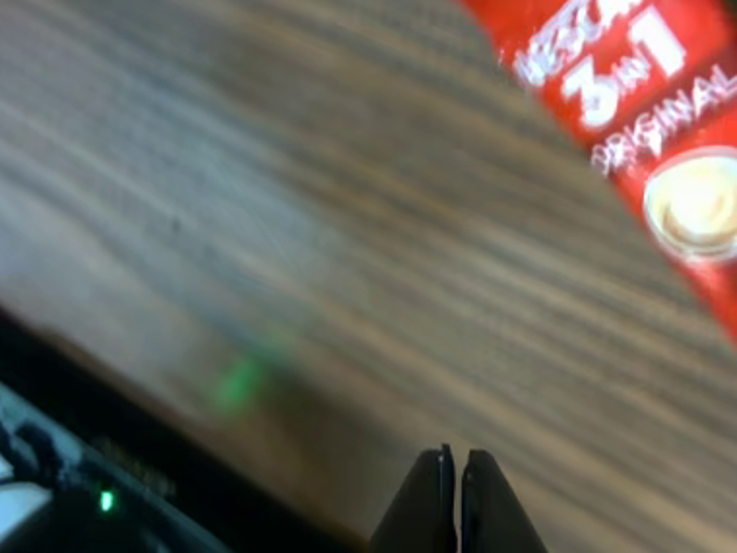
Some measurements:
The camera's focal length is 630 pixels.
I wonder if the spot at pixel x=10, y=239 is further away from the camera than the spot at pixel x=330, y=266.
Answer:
yes
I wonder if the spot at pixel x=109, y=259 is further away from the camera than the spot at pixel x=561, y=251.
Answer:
yes
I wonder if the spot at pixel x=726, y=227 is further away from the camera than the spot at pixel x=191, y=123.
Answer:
no
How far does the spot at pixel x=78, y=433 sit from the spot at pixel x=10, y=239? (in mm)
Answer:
87 mm
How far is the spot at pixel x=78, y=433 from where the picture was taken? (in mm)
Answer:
294 mm
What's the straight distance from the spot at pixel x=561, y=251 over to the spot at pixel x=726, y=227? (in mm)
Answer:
36 mm
